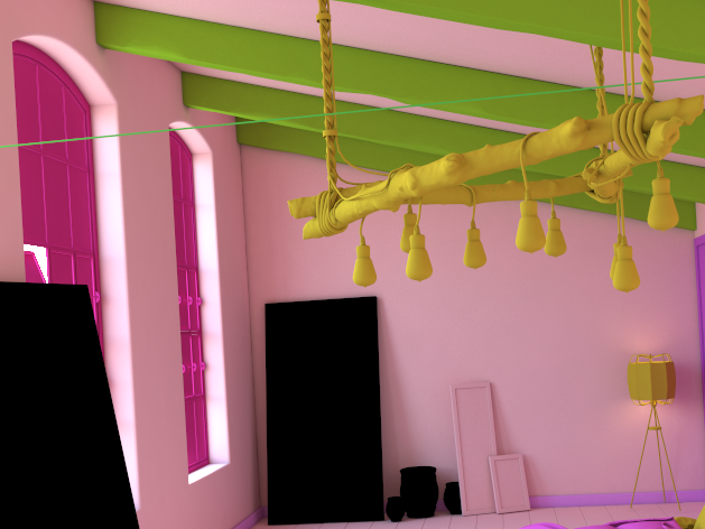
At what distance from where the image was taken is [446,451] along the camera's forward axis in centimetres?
989

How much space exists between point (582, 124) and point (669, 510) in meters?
6.95

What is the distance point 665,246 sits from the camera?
9703 millimetres

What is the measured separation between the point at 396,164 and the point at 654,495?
415 cm

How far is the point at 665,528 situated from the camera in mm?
6585

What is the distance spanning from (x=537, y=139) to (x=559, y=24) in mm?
1168

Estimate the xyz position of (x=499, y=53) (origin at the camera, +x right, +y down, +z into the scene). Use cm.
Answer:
(86, -123, 589)

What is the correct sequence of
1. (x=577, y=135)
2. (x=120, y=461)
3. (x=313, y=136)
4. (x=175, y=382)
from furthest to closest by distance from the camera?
(x=313, y=136), (x=175, y=382), (x=120, y=461), (x=577, y=135)

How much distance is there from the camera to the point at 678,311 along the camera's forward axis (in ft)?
31.6

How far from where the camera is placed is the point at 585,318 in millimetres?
9771

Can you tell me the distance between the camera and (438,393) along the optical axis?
993 cm

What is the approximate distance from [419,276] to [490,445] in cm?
634

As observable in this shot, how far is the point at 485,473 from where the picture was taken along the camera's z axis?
31.6 feet

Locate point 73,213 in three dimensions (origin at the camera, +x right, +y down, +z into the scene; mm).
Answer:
(-1844, -332, 6683)

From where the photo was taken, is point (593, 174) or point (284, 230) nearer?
point (593, 174)

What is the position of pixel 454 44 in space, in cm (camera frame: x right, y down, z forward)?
(60, -129, 591)

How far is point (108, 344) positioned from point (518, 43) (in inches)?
136

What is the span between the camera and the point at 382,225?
10121 millimetres

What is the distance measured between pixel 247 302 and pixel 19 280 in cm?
486

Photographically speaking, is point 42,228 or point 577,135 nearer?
point 577,135

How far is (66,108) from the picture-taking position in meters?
6.72

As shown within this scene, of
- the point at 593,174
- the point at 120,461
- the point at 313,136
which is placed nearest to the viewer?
the point at 593,174

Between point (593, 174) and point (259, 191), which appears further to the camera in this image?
point (259, 191)
